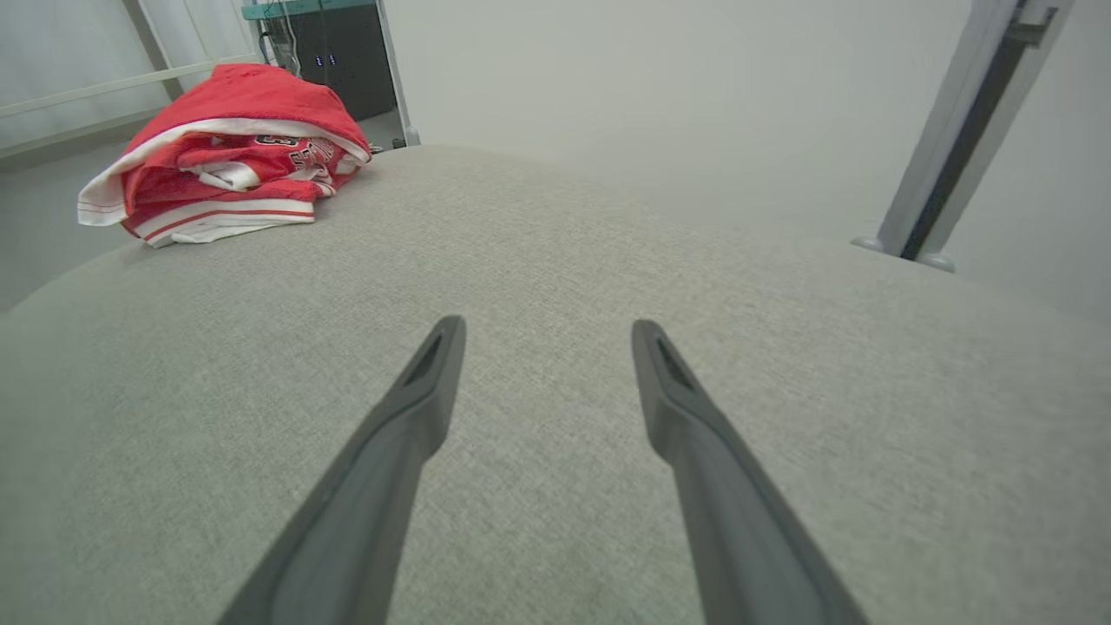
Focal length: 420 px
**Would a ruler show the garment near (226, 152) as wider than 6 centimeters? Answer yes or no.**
yes

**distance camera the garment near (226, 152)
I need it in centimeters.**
In camera coordinates, the garment near (226, 152) has a depth of 32.4 centimeters.

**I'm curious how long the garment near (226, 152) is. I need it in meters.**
Judging from the image, the garment near (226, 152) is about 0.198 meters long.

